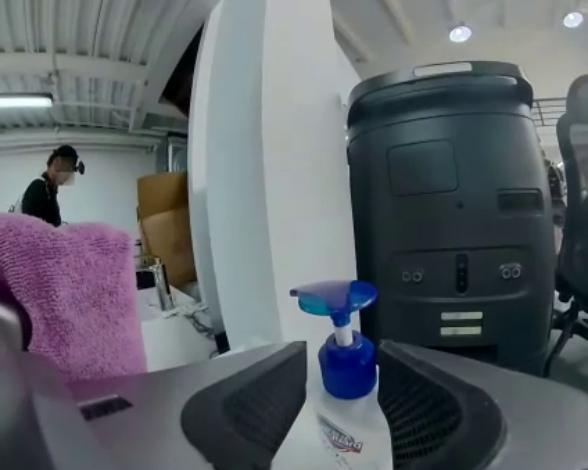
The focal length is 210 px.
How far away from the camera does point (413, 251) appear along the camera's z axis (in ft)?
1.392

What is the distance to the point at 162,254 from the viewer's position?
121.7cm

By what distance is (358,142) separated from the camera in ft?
1.609

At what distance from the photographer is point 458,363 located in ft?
0.200

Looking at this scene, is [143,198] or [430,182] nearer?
[430,182]

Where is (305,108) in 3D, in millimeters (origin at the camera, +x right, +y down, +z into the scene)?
(15, -237, 363)

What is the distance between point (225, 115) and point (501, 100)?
1.980 ft

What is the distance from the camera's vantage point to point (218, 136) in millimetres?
395

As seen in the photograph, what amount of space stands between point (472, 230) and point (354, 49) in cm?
563.4

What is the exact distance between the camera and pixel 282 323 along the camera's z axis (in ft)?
1.011

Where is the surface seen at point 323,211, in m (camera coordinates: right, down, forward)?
(0.055, -0.045, 0.392)

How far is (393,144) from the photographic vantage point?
1.421ft

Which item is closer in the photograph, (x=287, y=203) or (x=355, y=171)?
(x=287, y=203)

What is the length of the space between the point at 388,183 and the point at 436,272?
0.235 meters

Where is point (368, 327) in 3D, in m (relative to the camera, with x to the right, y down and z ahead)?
(0.195, 0.255, 0.515)

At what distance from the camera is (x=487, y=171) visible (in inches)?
12.64

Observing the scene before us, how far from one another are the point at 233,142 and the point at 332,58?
0.351 meters

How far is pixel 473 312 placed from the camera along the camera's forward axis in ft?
1.143

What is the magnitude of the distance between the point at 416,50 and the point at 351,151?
5.703 meters

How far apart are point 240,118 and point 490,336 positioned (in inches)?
27.33

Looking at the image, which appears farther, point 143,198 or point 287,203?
point 143,198
